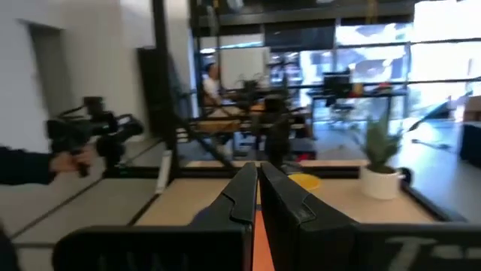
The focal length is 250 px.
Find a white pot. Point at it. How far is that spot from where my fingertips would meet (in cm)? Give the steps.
Where the fingertips would meet: at (263, 176), depth ≈ 10.9 cm
White pot: at (379, 184), depth ≈ 67.1 cm
Ahead = object depth − fingertip depth = 67.1 − 10.9 = 56.2 cm
Right of the fingertips ≈ 37.8 cm
Down from the fingertips ≈ 12.1 cm
Total distance = √(ahead² + right² + down²) = √(56.2² + 37.8² + 12.1²) = 68.8 cm
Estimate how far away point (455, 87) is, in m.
4.11
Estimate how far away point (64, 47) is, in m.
3.69
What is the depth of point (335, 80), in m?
4.20
